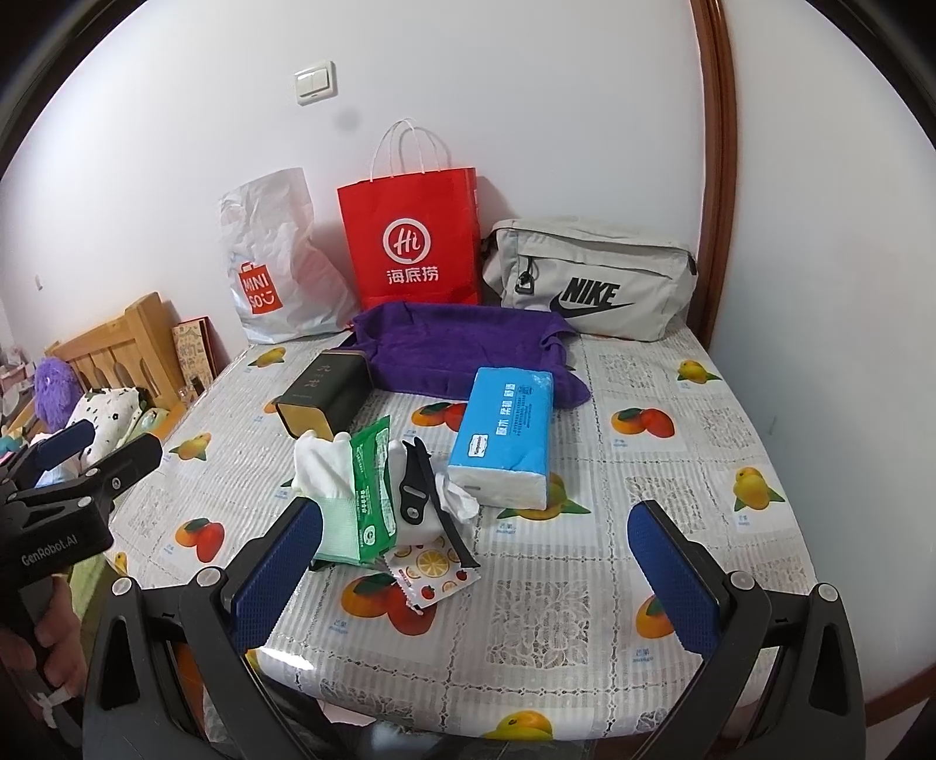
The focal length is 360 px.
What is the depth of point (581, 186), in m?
0.603
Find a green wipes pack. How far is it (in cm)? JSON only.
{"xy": [372, 491], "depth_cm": 28.9}
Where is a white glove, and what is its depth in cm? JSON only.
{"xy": [319, 462], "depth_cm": 31.8}
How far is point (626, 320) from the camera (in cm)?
55.8
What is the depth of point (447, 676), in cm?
20.9
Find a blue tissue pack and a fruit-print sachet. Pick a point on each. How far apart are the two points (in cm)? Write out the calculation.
Blue tissue pack: at (506, 427), depth: about 33.9 cm
Fruit-print sachet: at (430, 573), depth: about 27.7 cm
Offset across the image: about 13.8 cm
Depth offset = 33.9 - 27.7 = 6.2 cm
Total distance = sqrt(offset across the image^2 + depth offset^2) = sqrt(13.8^2 + 6.2^2) = 15.1 cm
